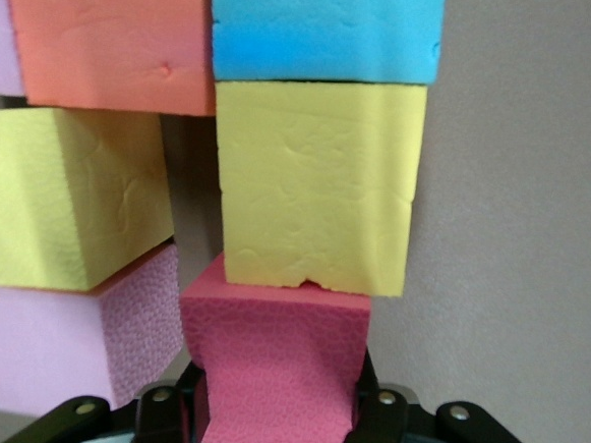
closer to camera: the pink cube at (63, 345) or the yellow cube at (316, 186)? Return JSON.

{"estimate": "yellow cube"}

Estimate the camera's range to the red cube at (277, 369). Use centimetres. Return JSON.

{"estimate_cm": 12.8}

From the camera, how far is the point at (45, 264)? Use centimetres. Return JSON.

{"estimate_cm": 13.6}

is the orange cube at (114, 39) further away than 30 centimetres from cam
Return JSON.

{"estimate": false}

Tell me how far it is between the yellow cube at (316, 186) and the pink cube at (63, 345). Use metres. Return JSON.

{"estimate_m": 0.114}

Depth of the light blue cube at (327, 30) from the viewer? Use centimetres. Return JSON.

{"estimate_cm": 10.1}

